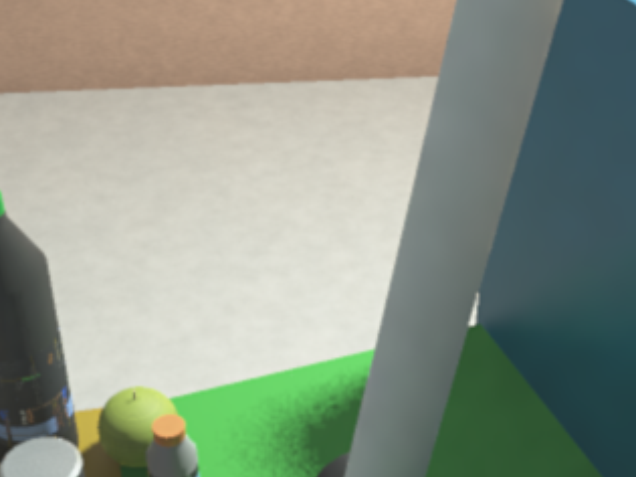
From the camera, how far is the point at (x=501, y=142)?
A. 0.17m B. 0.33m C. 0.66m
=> C
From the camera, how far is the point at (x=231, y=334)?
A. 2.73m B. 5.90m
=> A
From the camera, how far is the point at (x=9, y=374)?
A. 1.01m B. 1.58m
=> A
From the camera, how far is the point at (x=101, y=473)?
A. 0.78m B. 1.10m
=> B
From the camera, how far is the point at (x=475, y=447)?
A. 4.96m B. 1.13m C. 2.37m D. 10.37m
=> B
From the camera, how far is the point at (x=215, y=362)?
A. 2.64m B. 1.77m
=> A
